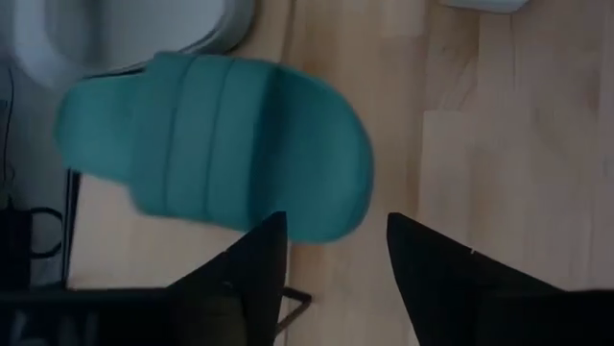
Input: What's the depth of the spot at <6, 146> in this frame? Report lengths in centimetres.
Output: approximately 213.7 cm
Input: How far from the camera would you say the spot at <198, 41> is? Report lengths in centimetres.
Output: approximately 20.8 cm
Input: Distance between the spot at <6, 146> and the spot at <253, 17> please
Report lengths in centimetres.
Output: approximately 282.3 cm
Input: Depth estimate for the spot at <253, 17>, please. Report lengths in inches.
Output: approximately 8.5 in
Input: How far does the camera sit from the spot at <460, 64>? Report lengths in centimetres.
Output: approximately 30.0 cm
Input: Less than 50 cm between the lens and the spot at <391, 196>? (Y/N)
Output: Y
